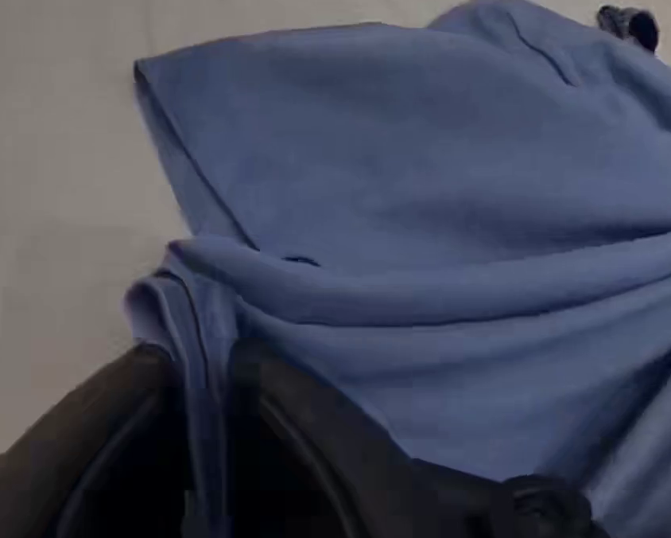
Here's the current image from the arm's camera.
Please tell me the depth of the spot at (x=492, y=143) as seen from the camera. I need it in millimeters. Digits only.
170
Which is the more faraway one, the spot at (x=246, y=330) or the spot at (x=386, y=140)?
spot at (x=386, y=140)
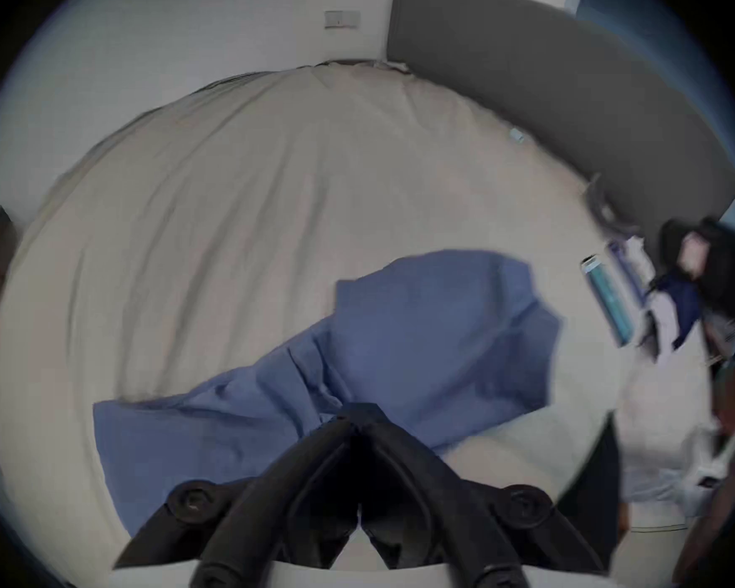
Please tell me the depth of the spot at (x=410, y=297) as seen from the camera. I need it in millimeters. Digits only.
188
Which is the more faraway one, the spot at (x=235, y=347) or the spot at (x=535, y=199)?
spot at (x=535, y=199)
